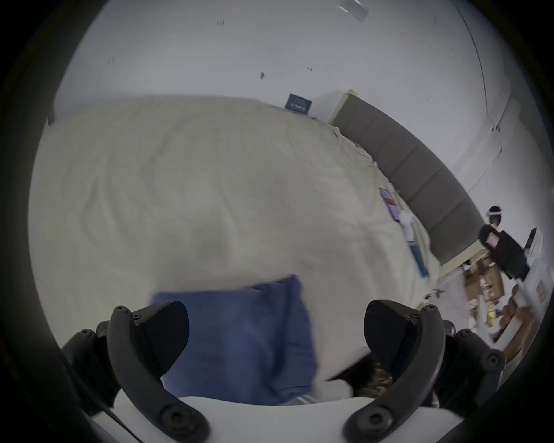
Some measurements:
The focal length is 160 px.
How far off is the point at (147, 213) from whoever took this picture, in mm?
225 millimetres.
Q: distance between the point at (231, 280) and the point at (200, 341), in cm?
10.1 centimetres.
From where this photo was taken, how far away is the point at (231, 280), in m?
0.228 metres.
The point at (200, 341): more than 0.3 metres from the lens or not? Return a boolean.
False
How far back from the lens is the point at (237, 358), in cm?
15.8 centimetres.
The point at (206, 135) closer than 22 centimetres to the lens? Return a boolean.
False
